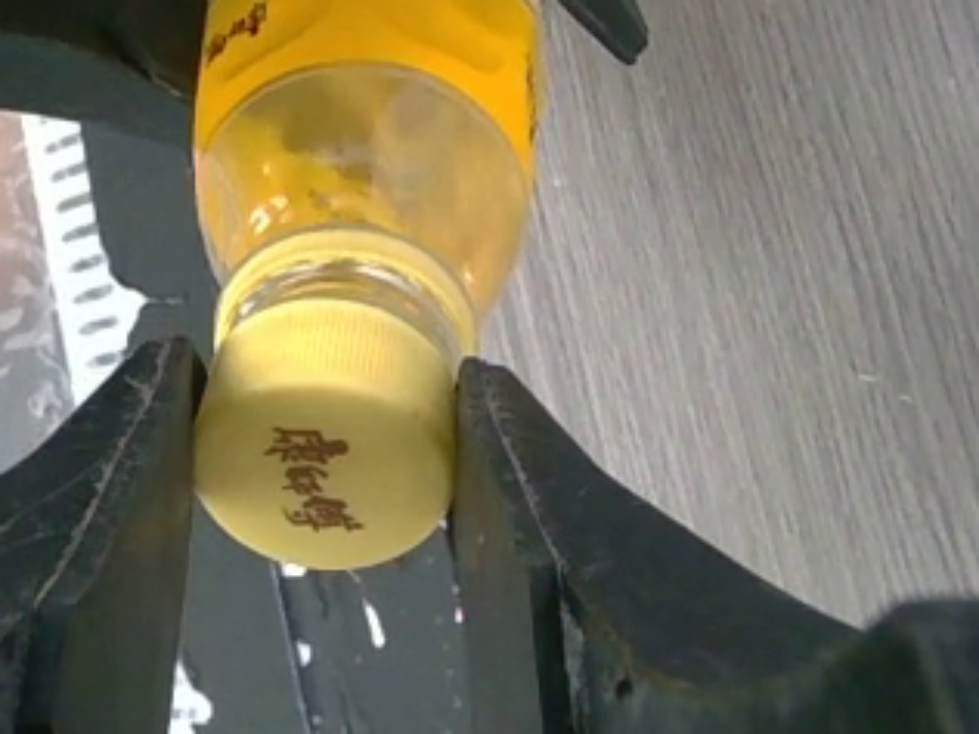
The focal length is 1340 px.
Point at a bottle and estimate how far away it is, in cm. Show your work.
Position in the image: (367, 66)
Endpoints: (197, 160), (532, 170)
Apparent span = √((532 - 197)² + (170 - 160)²) = 335 px
Real span ≈ 4.6 cm
Depth = focal length × real span / apparent span = 1340 × 4.6 / 335 = 18.4 cm
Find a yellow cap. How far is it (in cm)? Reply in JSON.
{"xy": [329, 385], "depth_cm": 13.5}
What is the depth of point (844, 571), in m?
0.351
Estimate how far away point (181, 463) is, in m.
0.112
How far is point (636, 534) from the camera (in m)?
0.091
